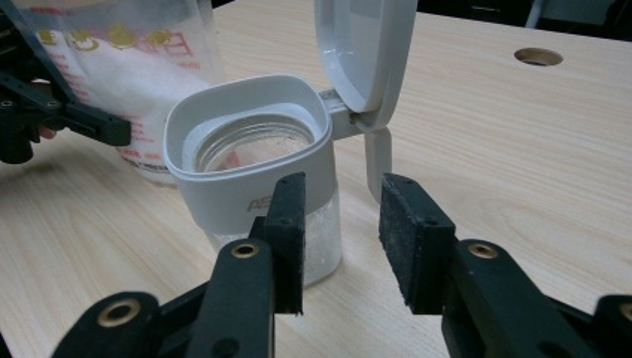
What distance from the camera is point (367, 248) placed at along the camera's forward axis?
8.43 inches

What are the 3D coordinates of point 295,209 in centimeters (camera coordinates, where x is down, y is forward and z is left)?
(0.8, 8.0, 0.5)

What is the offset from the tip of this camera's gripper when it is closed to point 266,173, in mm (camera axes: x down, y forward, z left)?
(-8, 14, 28)

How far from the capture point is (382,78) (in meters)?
0.11

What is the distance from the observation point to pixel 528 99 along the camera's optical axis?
319mm

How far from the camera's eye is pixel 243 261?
0.07 metres

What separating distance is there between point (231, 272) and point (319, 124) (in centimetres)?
10.8

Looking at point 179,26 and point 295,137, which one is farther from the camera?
point 179,26

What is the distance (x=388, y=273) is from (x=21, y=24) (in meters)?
0.27

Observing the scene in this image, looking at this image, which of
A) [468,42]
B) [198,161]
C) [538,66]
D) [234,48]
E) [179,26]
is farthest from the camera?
[234,48]

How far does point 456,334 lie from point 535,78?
37.3 centimetres

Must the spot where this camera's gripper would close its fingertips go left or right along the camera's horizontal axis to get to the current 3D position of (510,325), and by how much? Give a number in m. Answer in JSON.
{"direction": "right", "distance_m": 0.022}

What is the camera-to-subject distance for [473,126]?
29.6 cm

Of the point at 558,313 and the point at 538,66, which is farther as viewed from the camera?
the point at 538,66

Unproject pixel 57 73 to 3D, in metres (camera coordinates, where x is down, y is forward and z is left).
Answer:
(-0.072, 0.220, 0.177)

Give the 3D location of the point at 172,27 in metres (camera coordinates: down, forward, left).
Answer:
(-0.095, 0.202, 0.090)

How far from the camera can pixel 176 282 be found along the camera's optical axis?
0.21 metres

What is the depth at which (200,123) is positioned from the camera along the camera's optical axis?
0.559 feet

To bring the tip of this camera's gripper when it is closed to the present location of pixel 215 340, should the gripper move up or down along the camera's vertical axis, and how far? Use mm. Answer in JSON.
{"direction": "down", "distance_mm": 18}

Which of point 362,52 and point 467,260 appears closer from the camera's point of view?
point 467,260

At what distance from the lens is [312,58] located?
0.42 m

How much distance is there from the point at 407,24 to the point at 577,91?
1.059ft

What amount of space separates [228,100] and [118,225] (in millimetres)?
149

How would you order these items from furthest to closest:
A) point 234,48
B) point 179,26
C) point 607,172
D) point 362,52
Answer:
point 234,48 > point 607,172 > point 179,26 > point 362,52

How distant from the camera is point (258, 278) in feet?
0.20

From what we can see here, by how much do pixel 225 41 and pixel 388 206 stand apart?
0.48m

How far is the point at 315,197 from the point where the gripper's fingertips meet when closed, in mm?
34
